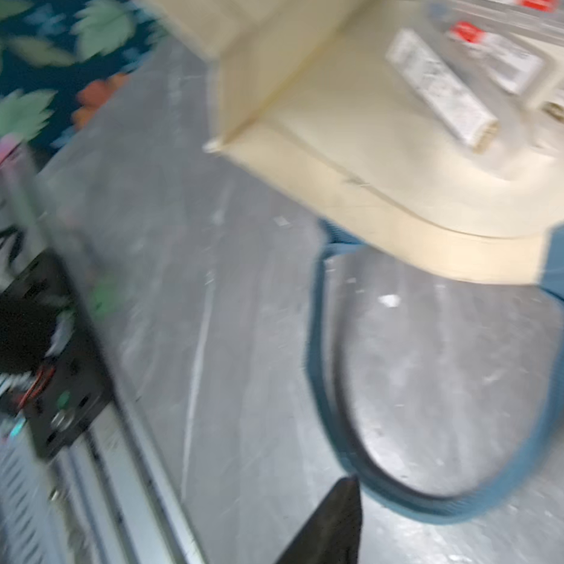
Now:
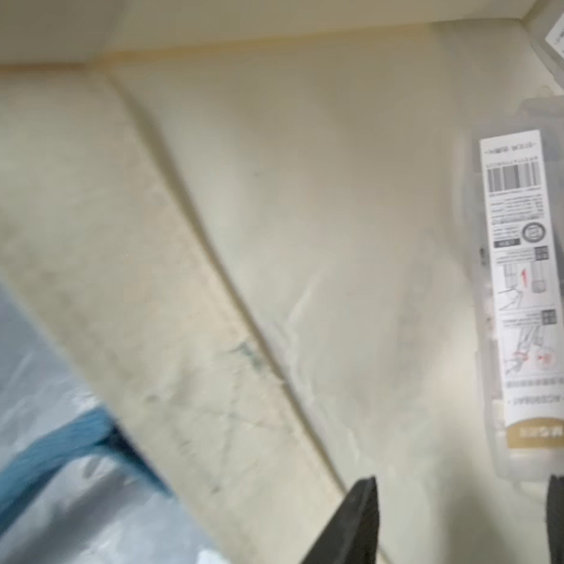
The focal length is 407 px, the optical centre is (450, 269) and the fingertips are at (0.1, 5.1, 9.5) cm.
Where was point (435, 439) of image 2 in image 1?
[453, 185]
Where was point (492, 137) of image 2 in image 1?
[390, 49]
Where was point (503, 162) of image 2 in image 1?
[400, 53]
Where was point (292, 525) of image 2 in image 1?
[410, 237]
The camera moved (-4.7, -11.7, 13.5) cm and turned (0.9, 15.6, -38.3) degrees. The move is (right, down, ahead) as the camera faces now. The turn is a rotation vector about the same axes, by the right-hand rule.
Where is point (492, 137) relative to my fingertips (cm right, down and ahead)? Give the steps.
Same point in image 1: (390, 49)
Lens distortion: small, but non-square pixels can throw off triangulation
Depth by eye ~ 15.7 cm
Right of the camera ~ 1.6 cm
Down from the camera ~ -4.8 cm
From the fingertips = (right, down, depth) - fingertips = (1.6, -4.8, 15.7) - (0.1, 5.1, 9.5) = (1.5, -9.9, 6.2) cm
Between the fingers? no
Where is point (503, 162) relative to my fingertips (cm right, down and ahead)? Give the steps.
Same point in image 1: (400, 53)
Lens distortion: small, but non-square pixels can throw off triangulation
Depth by eye ~ 15.3 cm
Right of the camera ~ 2.0 cm
Down from the camera ~ -3.8 cm
From the fingertips = (right, down, depth) - fingertips = (2.0, -3.8, 15.3) - (0.1, 5.1, 9.5) = (1.9, -8.9, 5.8) cm
Between the fingers? no
